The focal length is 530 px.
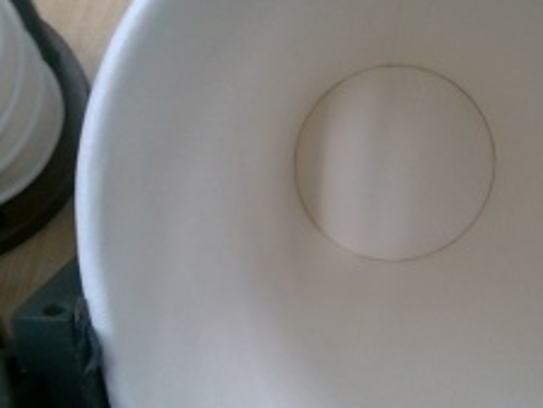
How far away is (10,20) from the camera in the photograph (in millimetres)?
169

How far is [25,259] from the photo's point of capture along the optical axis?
0.20m

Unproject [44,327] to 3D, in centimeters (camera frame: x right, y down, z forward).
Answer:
(-2.8, 1.5, 6.7)

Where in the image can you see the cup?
(421, 245)

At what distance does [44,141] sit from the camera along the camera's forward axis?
7.46 inches

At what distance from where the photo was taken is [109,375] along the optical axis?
0.239ft

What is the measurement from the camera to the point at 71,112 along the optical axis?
20.3 cm

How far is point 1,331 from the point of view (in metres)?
0.19

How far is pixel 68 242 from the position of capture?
199mm

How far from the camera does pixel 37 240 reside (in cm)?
19.9
